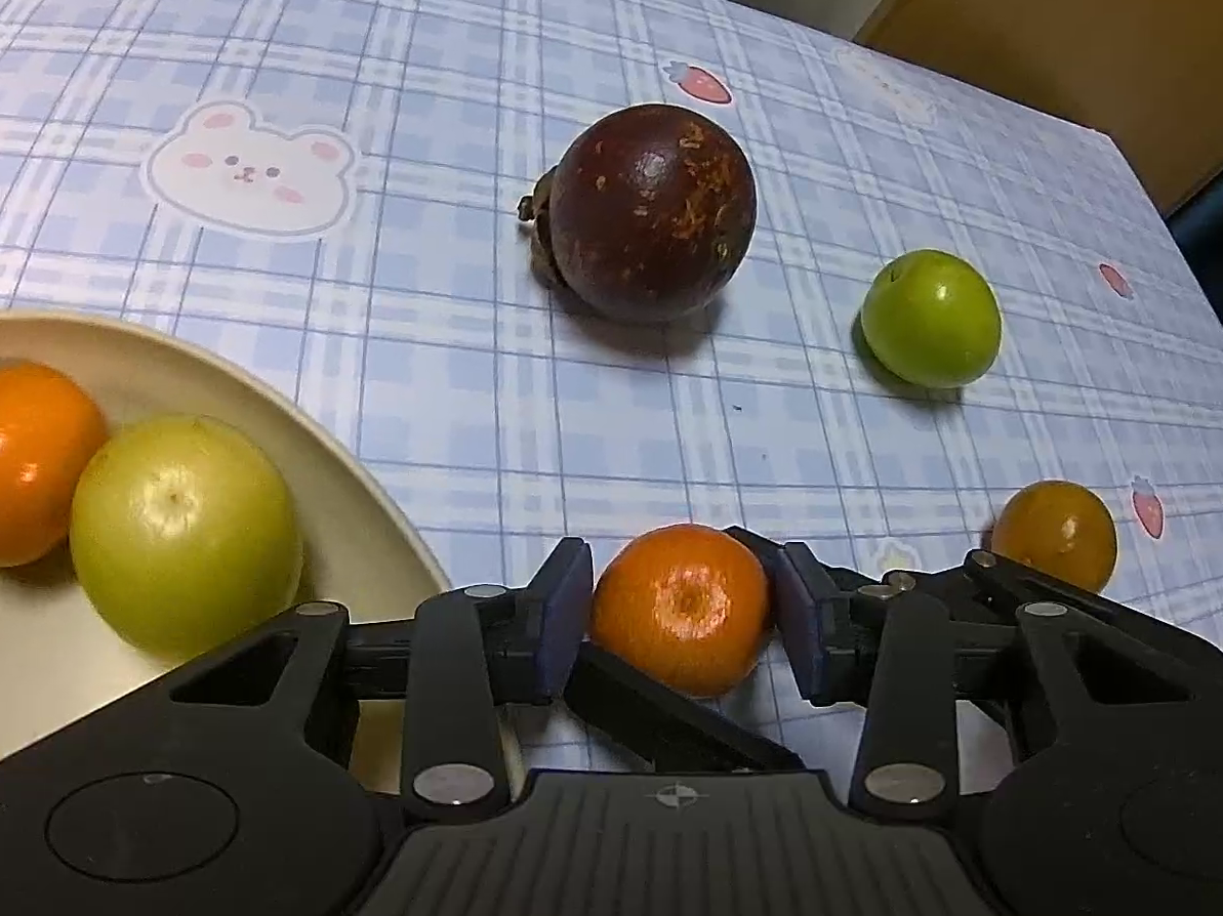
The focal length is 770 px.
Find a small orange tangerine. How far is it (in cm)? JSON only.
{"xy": [684, 602], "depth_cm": 13.9}
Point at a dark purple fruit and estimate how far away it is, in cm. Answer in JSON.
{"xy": [653, 213], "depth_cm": 18.0}
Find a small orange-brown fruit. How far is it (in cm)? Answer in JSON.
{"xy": [1055, 536], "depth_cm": 21.0}
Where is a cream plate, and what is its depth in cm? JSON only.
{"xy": [356, 495], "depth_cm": 13.8}
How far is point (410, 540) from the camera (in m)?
0.14
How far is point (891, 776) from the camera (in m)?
0.06
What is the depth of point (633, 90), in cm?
28.7
